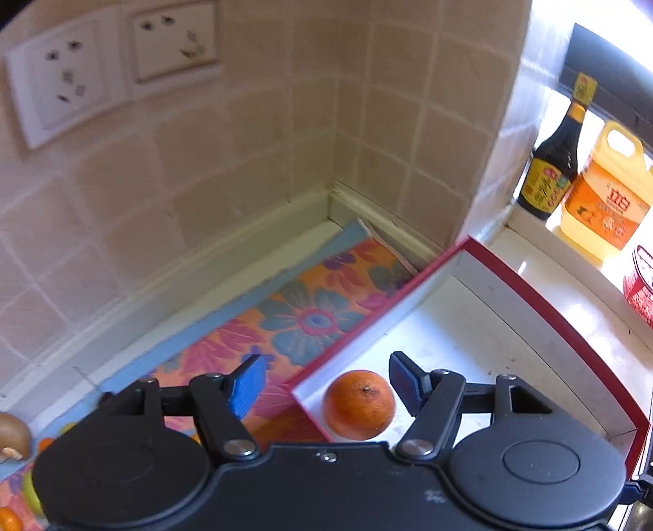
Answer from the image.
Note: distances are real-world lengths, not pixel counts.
how far away is the spot at 539,186 from the spot at 125,453 22.1in.
how far away is the spot at 394,146 from the spot at 399,119 1.3in.
how far away is the spot at 98,206 from the spot at 402,322 12.1in.
distance from camera to the spot at 539,186? 15.6in.
What's the camera depth reading for the spot at 540,182? 15.4in.
distance from camera to the spot at 98,206? 7.8in.
Distance of the spot at 394,146 from camera < 6in? Nope.
